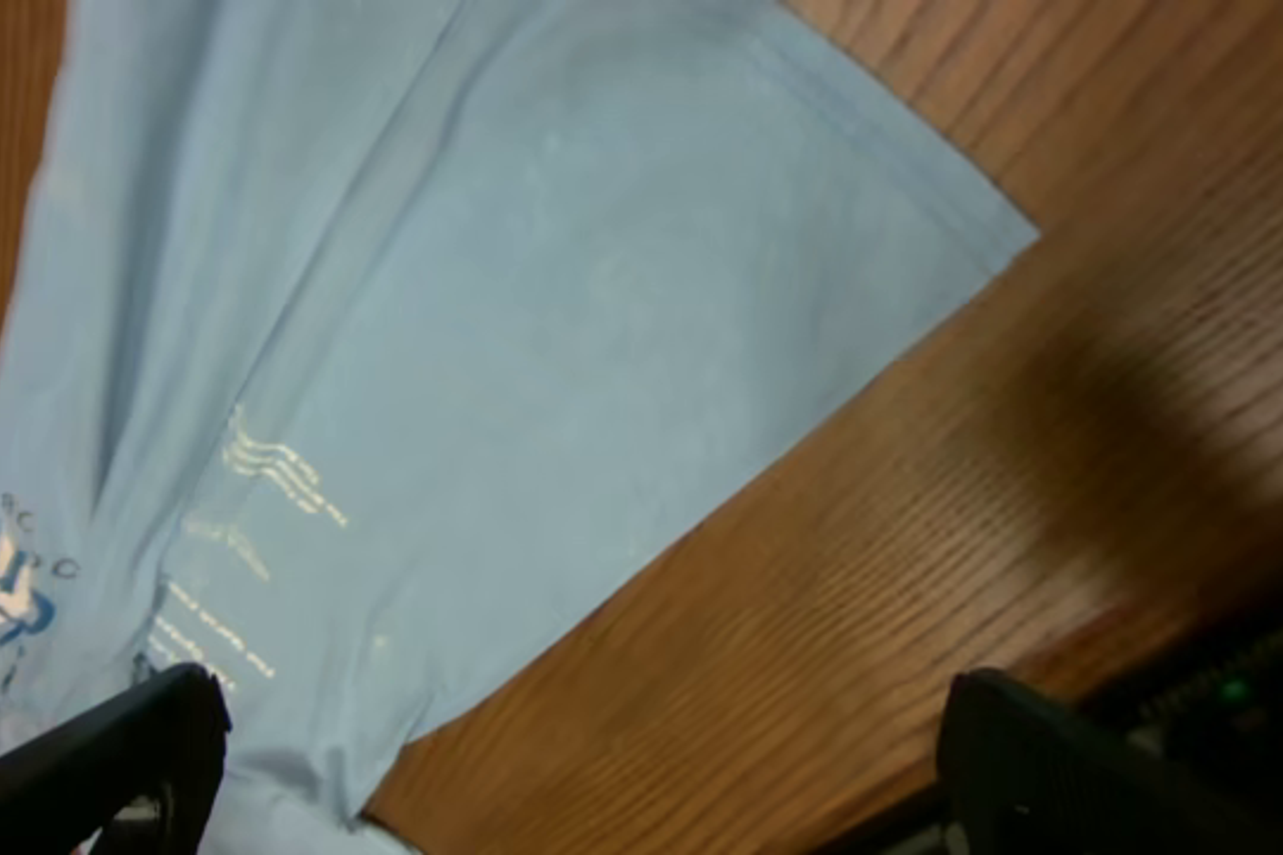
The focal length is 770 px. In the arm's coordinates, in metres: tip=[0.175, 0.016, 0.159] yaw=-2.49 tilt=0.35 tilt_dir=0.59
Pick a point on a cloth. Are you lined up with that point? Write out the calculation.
Cloth: at (481, 260)
Going straight down, the gripper lands at: (773, 336)
Offset right in the picture ≈ -0.102 m
Offset up in the picture ≈ 0.016 m
Picture right, in the arm's axes = (cos(yaw), sin(yaw)) = (cos(-2.49), sin(-2.49)) = (-0.795, -0.606)
Picture up, in the arm's axes = (-sin(yaw), cos(yaw)) = (0.606, -0.795)
Move = offset right · picture right + offset up · picture up = -0.102 · (-0.795, -0.606) + 0.016 · (0.606, -0.795) = (0.091, 0.049) m
Target = tip + move = (0.175, 0.016) + (0.091, 0.049) = (0.266, 0.065) m
Distance to move = √(0.091² + 0.049²) = 0.103 m
Lined up (within 0.02 m)? 0.103 ≥ 0.02, so no
